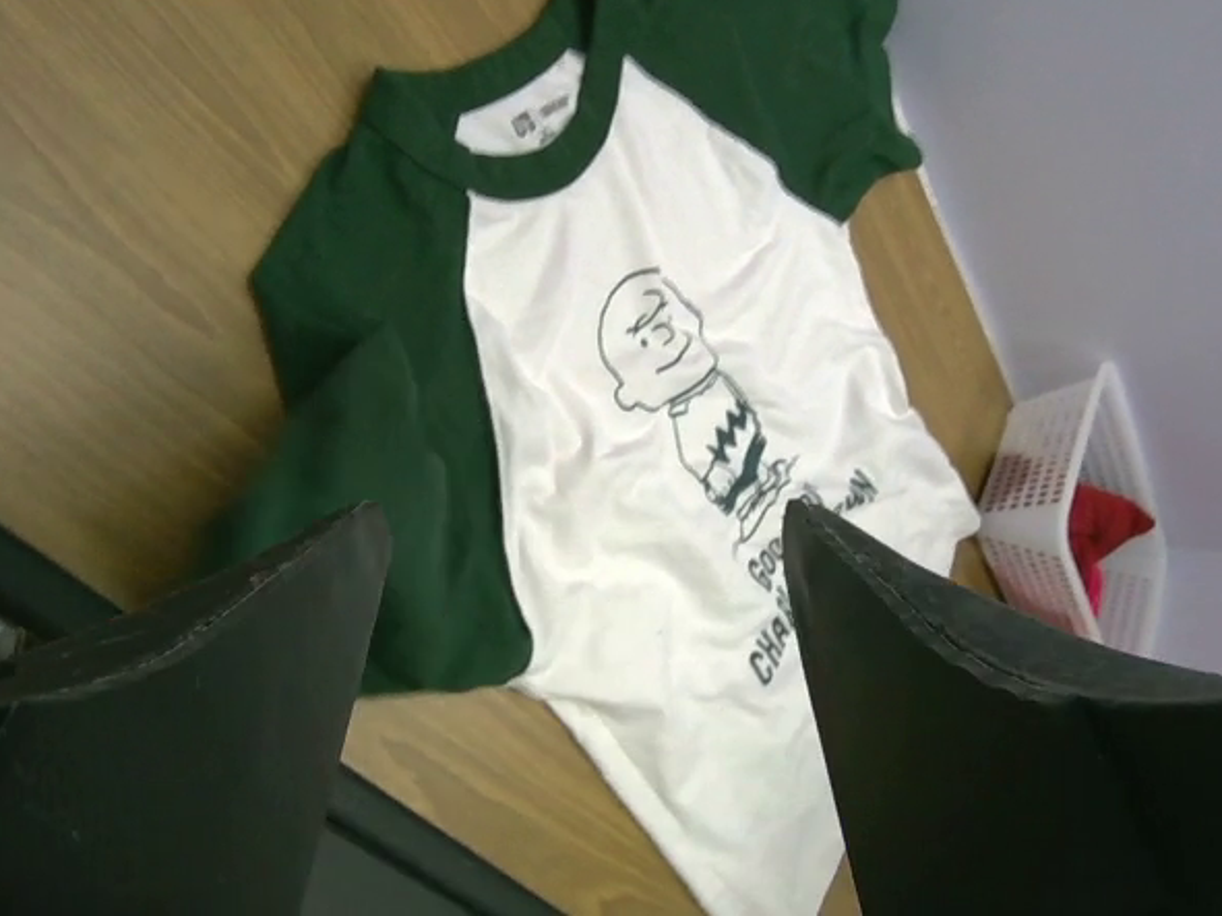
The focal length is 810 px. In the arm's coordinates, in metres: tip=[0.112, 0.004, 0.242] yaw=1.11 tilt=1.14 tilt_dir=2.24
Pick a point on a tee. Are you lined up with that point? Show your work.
Tee: pixel (673, 422)
Spot straight below the gripper: (584, 519)
Error right in the image: about 0.279 m
Error up in the image: about 0.048 m
Image right, in the arm's axes = (cos(yaw), sin(yaw)) = (cos(1.11), sin(1.11)) = (0.445, 0.896)
Image up, in the arm's axes = (-sin(yaw), cos(yaw)) = (-0.896, 0.445)
Move = error right * image right + error up * image up = 0.279 * (0.445, 0.896) + 0.048 * (-0.896, 0.445) = (0.081, 0.271) m
New position = tip + move = (0.112, 0.004) + (0.081, 0.271) = (0.193, 0.275) m
Distance to move = sqrt(0.081^2 + 0.271^2) = 0.283 m
Lined up (within 0.02 m)? 0.283 >= 0.02, so no
